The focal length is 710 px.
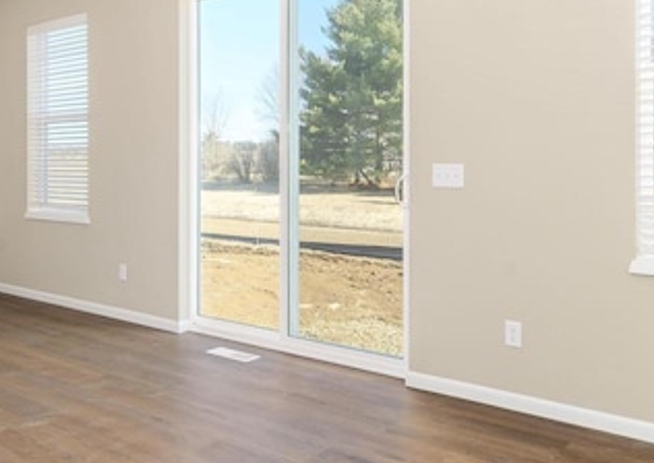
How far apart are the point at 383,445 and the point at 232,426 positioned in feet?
2.22

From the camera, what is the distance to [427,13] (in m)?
3.55

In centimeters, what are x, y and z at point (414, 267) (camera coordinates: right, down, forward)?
(46, 19, 368)

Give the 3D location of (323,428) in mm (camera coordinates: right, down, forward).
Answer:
(-14, 866, 3100)

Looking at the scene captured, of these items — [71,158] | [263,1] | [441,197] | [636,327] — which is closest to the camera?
[636,327]

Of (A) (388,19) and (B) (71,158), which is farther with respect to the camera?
(B) (71,158)

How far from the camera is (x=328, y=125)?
13.6 ft

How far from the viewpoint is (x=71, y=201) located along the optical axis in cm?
572

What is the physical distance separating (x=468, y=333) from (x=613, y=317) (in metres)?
0.71

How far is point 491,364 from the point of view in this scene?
135 inches

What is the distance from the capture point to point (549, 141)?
10.4 feet

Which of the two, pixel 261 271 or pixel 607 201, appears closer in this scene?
pixel 607 201

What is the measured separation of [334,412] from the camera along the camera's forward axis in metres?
3.32

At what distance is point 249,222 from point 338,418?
5.76 ft

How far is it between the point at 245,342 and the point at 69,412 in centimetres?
146

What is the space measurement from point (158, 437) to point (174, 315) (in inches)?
77.1

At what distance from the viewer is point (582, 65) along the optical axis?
3.08 m

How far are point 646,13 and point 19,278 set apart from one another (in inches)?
210

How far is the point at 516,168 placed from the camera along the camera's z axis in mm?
3293

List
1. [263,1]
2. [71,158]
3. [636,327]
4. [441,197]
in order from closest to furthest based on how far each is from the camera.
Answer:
[636,327], [441,197], [263,1], [71,158]

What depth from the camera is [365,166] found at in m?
4.00

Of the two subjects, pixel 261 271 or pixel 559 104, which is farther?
pixel 261 271

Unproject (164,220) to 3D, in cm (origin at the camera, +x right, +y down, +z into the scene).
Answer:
(-114, -8, 493)
